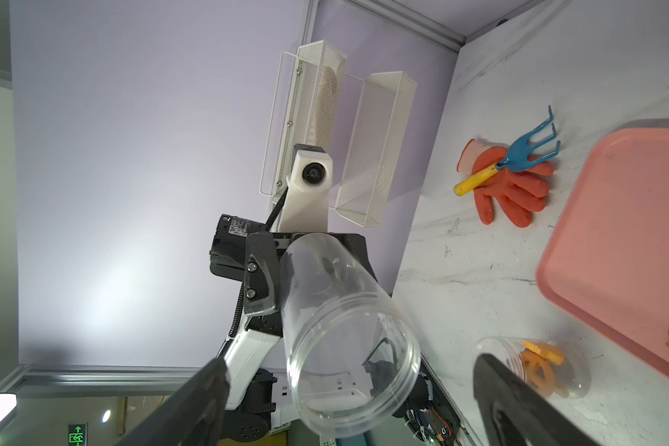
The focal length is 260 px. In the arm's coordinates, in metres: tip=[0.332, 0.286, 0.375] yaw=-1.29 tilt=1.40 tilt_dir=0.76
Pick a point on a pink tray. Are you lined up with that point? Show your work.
Pink tray: at (629, 269)
Going straight down, the gripper lands: right of the image
Offset right in the image: about -0.041 m
Offset up in the image: about 0.116 m
Image right, in the arm's axes = (cos(yaw), sin(yaw)) = (cos(-1.29), sin(-1.29)) = (0.277, -0.961)
Image up, in the arm's axes = (-sin(yaw), cos(yaw)) = (0.961, 0.277)
Move = offset right * image right + offset up * image up = -0.041 * (0.277, -0.961) + 0.116 * (0.961, 0.277) = (0.100, 0.072) m
New position = tip + move = (0.332, 0.286) + (0.100, 0.072) = (0.432, 0.358) m
Distance to move = sqrt(0.100^2 + 0.072^2) = 0.123 m
Lined up (within 0.02 m)? 0.123 >= 0.02, so no
